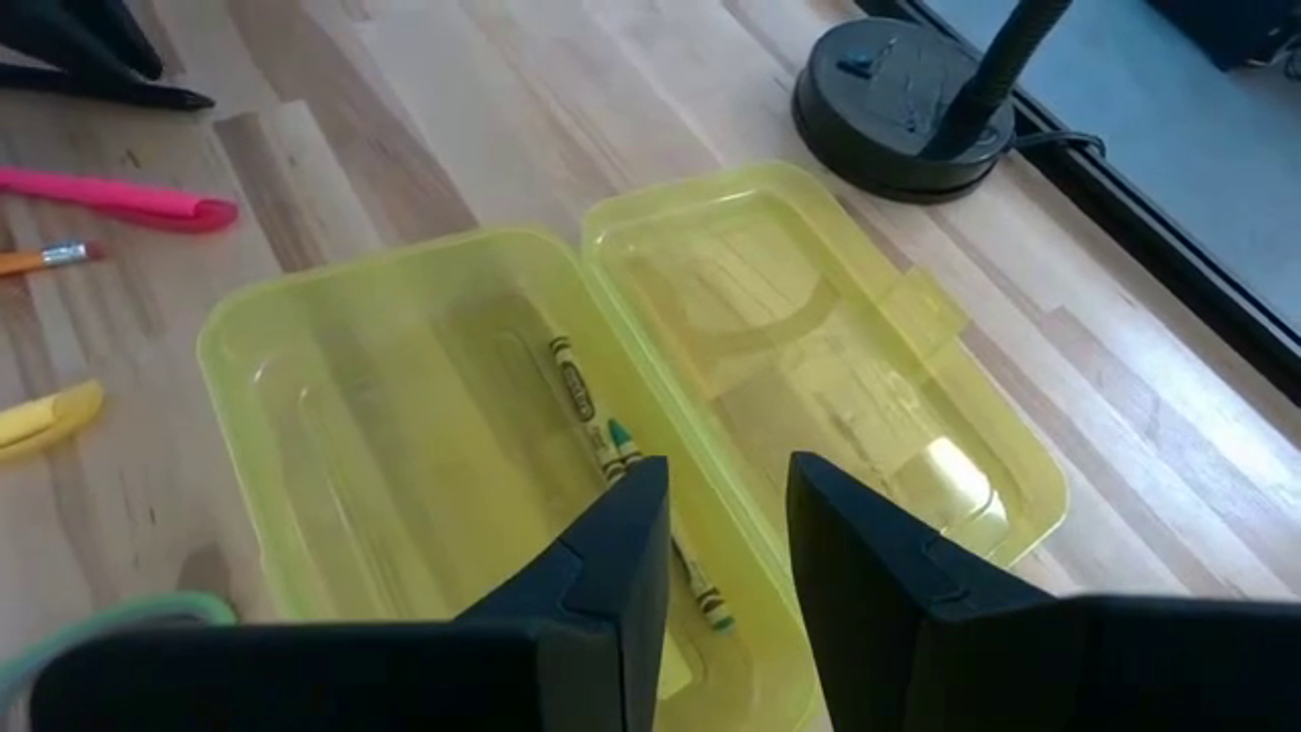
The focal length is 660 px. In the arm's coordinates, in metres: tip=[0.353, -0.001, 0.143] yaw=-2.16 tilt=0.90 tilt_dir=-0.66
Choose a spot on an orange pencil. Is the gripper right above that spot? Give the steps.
Orange pencil: at (70, 253)
Where the gripper would land: (655, 629)
Offset right in the picture: about -0.252 m
Offset up in the picture: about 0.139 m
Picture right, in the arm's axes = (cos(yaw), sin(yaw)) = (cos(-2.16), sin(-2.16)) = (-0.556, -0.831)
Picture up, in the arm's axes = (-sin(yaw), cos(yaw)) = (0.831, -0.556)
Move = offset right * picture right + offset up * picture up = -0.252 * (-0.556, -0.831) + 0.139 * (0.831, -0.556) = (0.256, 0.132) m
Goal = tip + move = (0.353, -0.001) + (0.256, 0.132) = (0.609, 0.131) m
Length of the move = sqrt(0.256^2 + 0.132^2) = 0.288 m
Lined up (within 0.02 m)? 0.288 >= 0.02, so no
